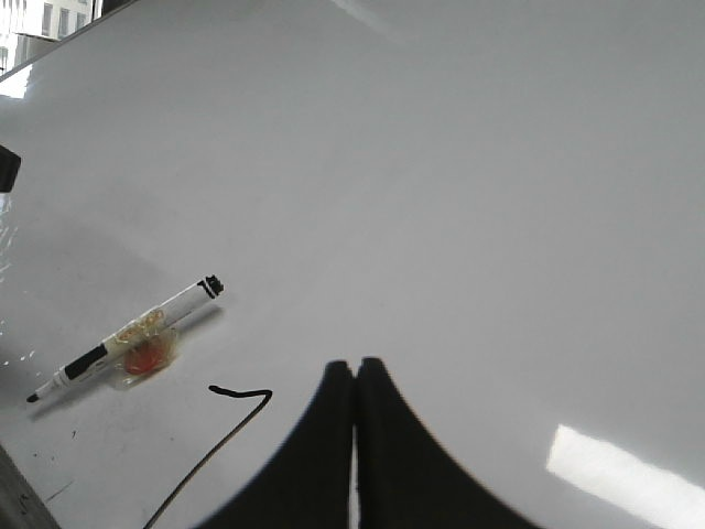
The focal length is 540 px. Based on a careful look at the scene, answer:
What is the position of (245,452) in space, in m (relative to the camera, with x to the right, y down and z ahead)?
(-0.062, 0.110, 0.299)

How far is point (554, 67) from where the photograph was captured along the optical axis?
0.46 m

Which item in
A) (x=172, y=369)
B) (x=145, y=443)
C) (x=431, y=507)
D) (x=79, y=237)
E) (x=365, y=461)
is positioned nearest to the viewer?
(x=431, y=507)

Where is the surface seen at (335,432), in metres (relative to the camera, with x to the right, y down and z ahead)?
(-0.003, 0.028, 0.083)

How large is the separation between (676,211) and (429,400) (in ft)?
0.64

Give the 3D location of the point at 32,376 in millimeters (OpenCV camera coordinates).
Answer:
(-228, 87, 383)

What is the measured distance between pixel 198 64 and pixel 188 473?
0.51 meters

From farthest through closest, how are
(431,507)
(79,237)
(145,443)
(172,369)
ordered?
(79,237), (172,369), (145,443), (431,507)

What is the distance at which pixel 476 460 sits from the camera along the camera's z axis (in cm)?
26.4

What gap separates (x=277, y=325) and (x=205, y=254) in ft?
0.35

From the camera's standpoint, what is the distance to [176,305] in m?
0.37

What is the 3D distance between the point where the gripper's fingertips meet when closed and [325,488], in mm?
49

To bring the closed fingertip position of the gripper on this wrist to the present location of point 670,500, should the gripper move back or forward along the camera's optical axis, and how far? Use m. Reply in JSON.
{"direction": "forward", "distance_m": 0.115}

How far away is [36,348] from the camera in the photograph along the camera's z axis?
0.40 m

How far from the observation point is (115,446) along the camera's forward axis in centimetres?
32.4

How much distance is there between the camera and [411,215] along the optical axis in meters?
0.39

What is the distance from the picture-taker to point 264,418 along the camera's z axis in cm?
31.0

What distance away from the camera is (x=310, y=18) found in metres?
0.66

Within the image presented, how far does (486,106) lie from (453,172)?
8.1 centimetres

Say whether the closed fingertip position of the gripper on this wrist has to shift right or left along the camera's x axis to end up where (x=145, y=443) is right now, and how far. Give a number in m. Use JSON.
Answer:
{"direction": "left", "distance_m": 0.125}

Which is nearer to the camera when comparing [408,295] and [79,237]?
[408,295]

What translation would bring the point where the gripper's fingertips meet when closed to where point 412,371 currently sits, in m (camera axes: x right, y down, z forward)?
(0.031, 0.035, 0.187)

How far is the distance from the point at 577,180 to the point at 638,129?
0.06 m

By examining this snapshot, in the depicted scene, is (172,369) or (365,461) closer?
(365,461)

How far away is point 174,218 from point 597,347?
1.136 ft

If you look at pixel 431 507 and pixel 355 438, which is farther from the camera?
pixel 355 438

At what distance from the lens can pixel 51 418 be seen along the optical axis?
1.158 ft
